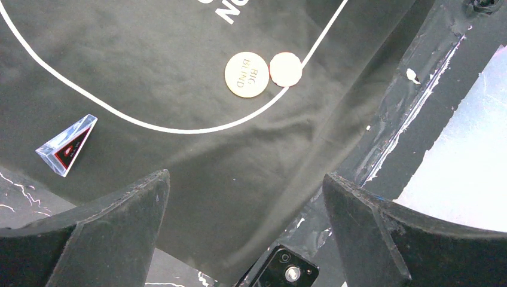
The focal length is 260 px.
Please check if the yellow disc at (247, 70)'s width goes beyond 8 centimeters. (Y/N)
N

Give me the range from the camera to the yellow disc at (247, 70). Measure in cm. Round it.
29

